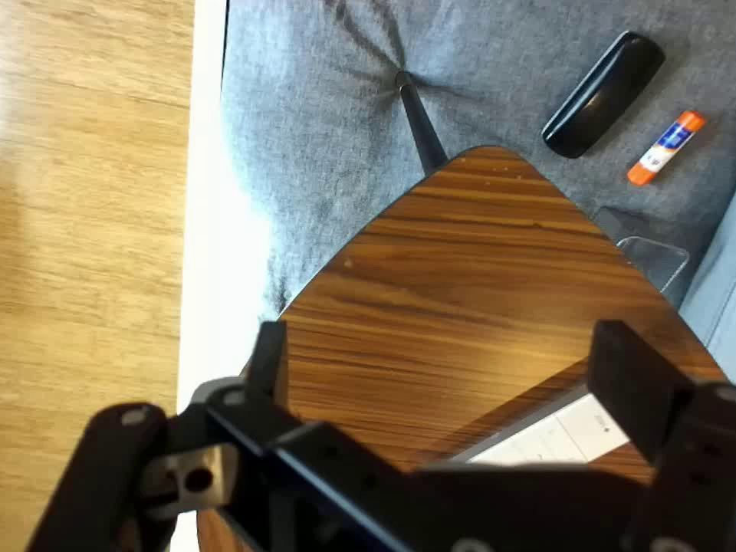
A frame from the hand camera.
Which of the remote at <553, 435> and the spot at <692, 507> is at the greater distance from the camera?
I'd go with the remote at <553, 435>.
